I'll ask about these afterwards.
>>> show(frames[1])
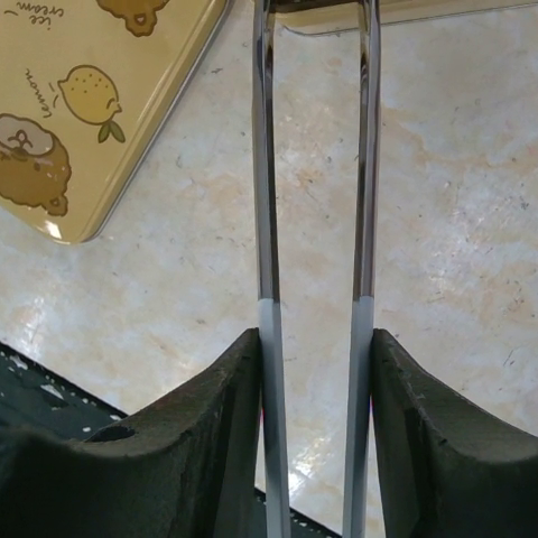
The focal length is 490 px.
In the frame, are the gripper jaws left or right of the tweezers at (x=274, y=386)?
right
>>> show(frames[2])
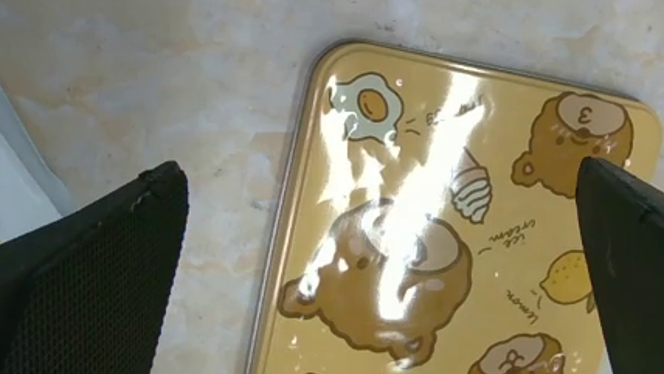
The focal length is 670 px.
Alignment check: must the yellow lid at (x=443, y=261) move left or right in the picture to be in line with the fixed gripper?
left
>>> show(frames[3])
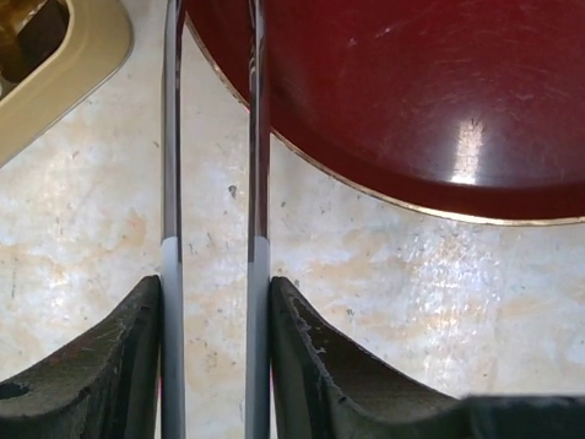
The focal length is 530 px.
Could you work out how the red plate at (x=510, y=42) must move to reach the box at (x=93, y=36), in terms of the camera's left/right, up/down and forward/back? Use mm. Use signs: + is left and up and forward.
[174, 1, -3]
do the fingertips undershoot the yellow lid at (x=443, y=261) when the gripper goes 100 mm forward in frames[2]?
no
